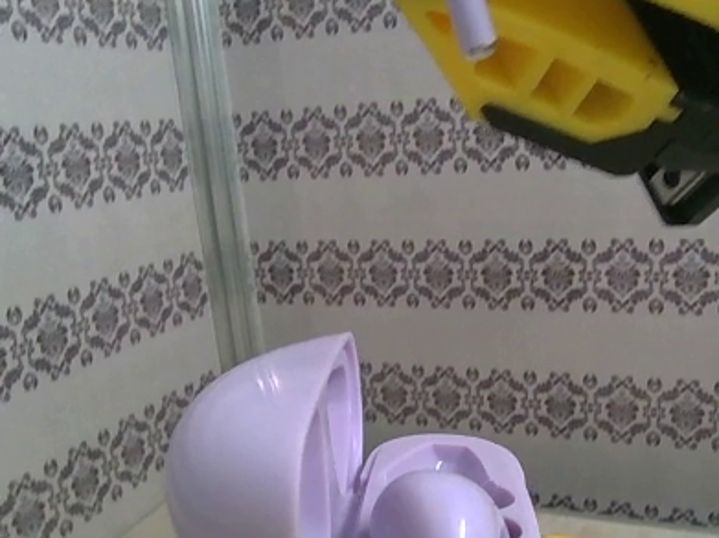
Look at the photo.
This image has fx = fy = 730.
Operator: Give me the range from the camera to point (x=539, y=491).
A) 377.3cm B) 217.0cm C) 124.8cm D) 71.8cm
Robot: D) 71.8cm
Operator: Give me the depth of point (x=50, y=515).
A) 145.8cm B) 61.5cm C) 224.4cm D) 94.7cm
Robot: B) 61.5cm
Operator: Which is at a greater distance from the camera, point (x=517, y=41) or point (x=640, y=470)?
A) point (x=517, y=41) B) point (x=640, y=470)
Robot: B) point (x=640, y=470)
Operator: Between point (x=517, y=41) and point (x=640, y=470), what's the distance?
A) 63.2cm B) 115.8cm C) 212.1cm
Robot: A) 63.2cm
Operator: what depth is point (x=311, y=256) at
A) 54.4cm B) 157.5cm C) 110.5cm D) 77.6cm
Robot: D) 77.6cm
Operator: If I'm looking through this camera, how far away is point (x=331, y=197)?
A) 16.8cm B) 27.7cm C) 45.5cm D) 74.9cm
Robot: D) 74.9cm
Operator: Report the depth value at point (x=148, y=448).
A) 45.7cm B) 71.8cm C) 112.8cm
Robot: B) 71.8cm
